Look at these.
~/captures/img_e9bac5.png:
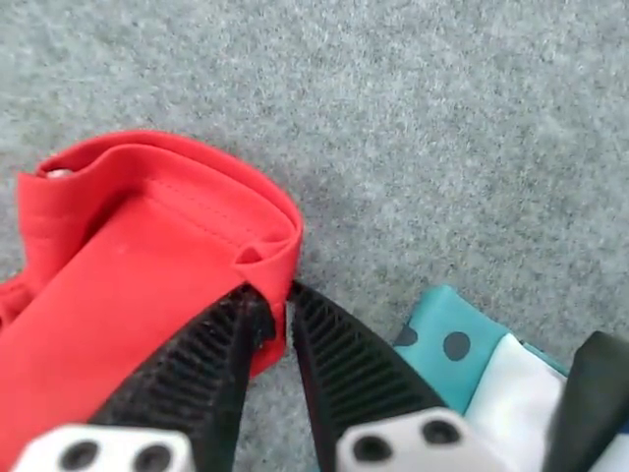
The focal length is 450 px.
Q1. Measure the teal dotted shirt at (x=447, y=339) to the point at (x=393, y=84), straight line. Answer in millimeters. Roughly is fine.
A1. 89

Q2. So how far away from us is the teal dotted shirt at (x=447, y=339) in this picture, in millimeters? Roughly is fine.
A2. 146

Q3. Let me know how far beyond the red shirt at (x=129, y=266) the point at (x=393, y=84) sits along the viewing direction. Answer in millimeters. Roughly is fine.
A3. 25

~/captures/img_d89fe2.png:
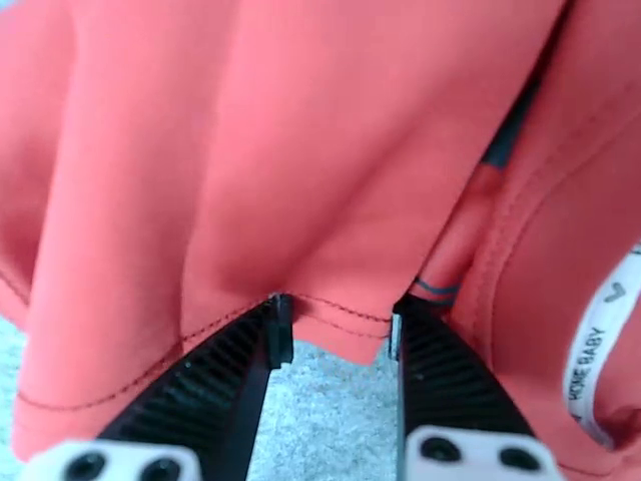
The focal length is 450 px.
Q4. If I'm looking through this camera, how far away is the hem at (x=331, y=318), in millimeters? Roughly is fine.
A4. 120

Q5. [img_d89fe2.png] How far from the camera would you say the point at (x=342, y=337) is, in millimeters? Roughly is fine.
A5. 121

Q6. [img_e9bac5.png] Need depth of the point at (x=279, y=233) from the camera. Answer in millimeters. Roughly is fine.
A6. 133

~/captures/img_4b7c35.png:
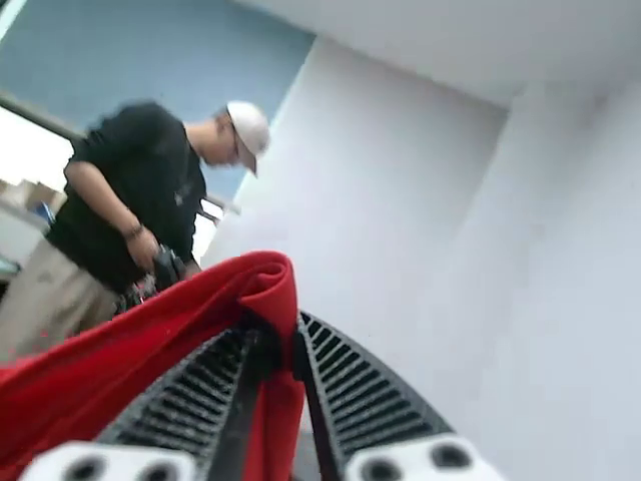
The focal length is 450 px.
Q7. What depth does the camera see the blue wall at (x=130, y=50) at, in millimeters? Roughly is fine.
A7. 2302

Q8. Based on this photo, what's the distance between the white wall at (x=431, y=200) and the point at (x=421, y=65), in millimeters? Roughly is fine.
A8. 688

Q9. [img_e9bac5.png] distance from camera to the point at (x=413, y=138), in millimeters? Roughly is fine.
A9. 157

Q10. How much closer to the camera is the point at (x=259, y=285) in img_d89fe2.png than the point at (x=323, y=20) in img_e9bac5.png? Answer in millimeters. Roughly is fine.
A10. 31

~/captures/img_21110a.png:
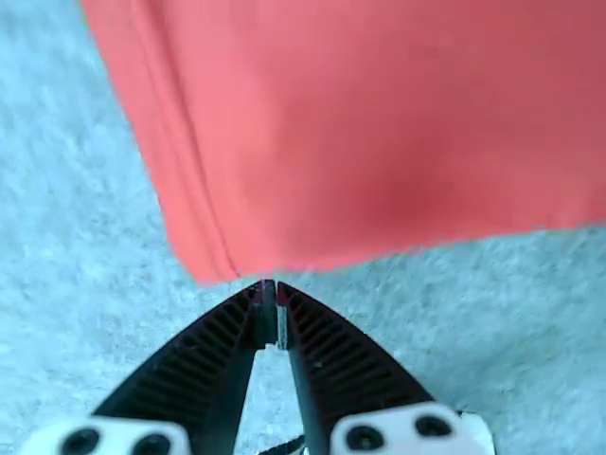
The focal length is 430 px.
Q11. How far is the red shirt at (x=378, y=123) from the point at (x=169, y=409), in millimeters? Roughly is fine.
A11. 106

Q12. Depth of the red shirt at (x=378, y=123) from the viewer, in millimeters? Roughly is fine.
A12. 144

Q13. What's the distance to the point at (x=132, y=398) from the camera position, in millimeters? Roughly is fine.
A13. 84

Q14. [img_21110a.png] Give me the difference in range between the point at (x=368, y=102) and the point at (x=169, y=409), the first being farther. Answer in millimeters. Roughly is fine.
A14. 59

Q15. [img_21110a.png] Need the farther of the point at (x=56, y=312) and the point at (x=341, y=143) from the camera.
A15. point at (x=56, y=312)

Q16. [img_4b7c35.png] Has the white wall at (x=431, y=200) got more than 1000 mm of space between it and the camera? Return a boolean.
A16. true

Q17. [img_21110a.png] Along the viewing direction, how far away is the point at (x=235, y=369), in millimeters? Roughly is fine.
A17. 101

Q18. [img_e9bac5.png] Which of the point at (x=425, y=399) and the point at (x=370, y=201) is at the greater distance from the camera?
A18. point at (x=370, y=201)

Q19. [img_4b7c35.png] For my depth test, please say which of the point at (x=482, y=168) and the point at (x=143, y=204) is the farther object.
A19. point at (x=482, y=168)

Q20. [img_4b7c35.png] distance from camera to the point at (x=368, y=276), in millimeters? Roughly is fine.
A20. 2105

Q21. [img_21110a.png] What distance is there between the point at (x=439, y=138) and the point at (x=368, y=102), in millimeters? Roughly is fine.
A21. 29

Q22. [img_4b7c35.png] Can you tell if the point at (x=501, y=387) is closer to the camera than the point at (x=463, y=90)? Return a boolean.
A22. true

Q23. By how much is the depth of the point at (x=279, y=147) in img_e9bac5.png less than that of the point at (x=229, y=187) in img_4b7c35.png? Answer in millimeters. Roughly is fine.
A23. 1974

